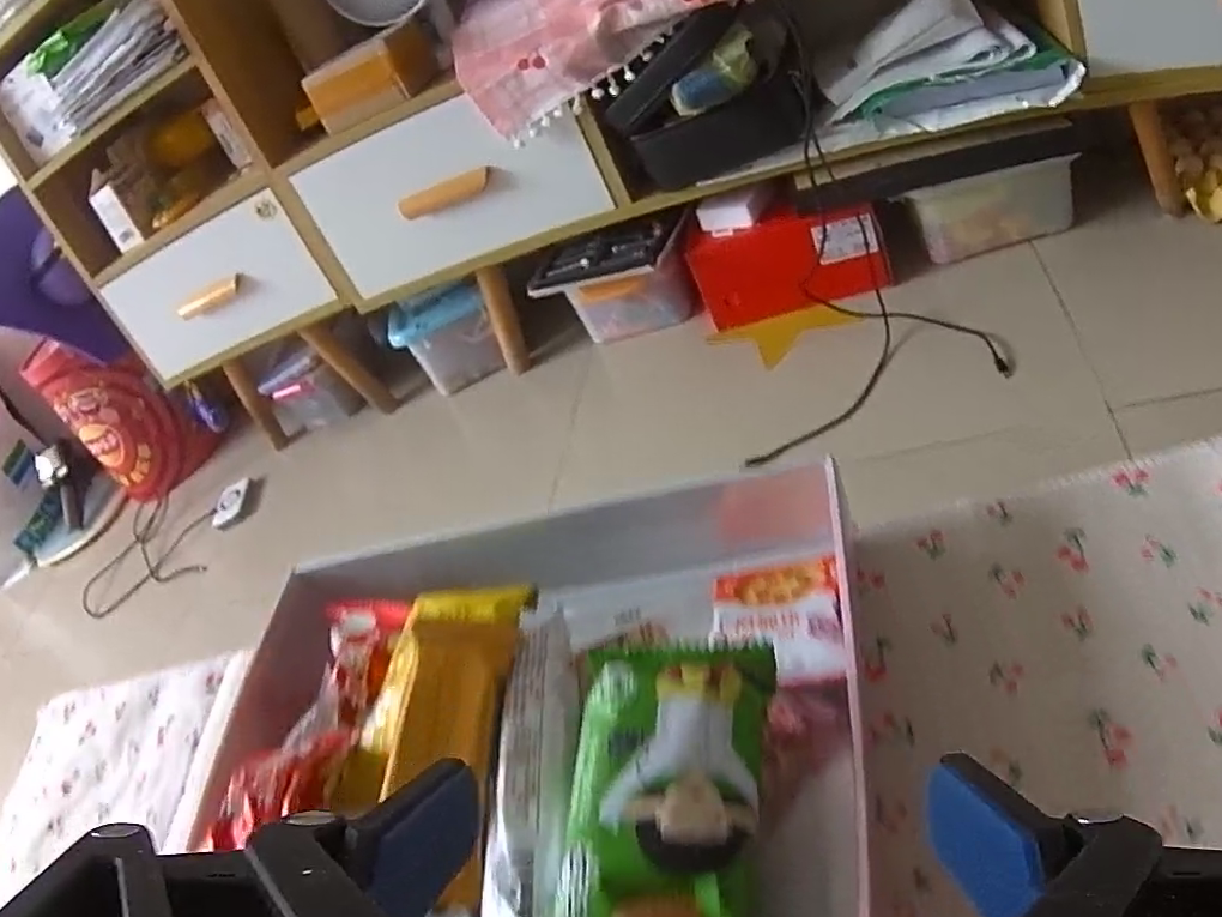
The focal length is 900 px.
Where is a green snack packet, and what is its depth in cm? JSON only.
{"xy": [665, 791], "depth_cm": 22.3}
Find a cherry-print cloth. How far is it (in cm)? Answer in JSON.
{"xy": [1211, 640], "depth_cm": 26.9}
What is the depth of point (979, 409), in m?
0.859
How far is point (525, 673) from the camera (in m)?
0.302
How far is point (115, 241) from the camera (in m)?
1.015
